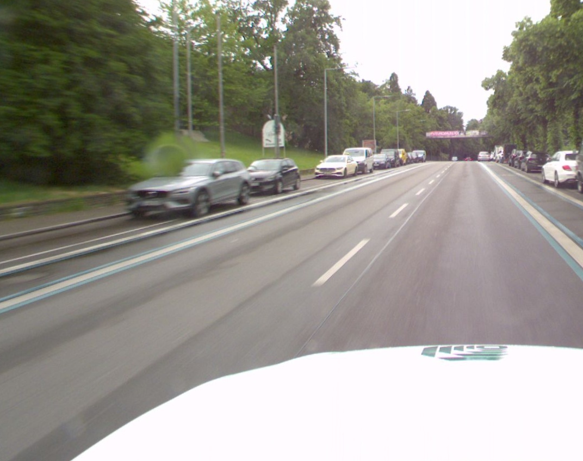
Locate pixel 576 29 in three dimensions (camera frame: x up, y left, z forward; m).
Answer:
(9.26, -13.26, 21.54)

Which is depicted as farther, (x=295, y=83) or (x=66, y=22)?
(x=295, y=83)

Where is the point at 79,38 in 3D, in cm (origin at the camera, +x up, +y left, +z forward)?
(623, 650, 1929)

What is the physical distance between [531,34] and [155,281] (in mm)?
21077

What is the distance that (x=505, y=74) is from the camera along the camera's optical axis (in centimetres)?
5107

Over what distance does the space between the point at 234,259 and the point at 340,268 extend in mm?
1936

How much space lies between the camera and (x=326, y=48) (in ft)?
189

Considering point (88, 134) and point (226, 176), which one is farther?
point (88, 134)

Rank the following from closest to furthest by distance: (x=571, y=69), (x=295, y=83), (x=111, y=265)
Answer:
(x=111, y=265), (x=571, y=69), (x=295, y=83)

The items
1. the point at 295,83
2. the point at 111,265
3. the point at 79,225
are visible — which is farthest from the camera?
the point at 295,83

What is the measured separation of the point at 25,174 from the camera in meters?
21.5

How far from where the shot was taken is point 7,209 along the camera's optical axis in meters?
15.8

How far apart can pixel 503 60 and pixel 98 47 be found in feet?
103

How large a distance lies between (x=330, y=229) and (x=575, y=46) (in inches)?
735

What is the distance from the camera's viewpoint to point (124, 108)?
20.1m

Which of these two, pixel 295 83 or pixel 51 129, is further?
pixel 295 83

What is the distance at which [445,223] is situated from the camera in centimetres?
1039

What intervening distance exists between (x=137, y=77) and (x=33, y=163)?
4.12 m

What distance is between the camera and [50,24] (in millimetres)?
18101

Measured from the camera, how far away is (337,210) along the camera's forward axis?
14087 millimetres

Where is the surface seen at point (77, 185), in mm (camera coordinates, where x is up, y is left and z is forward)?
(1701, 6873, 21311)

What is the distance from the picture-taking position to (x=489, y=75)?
173 feet

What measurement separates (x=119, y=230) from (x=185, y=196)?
77.0 inches
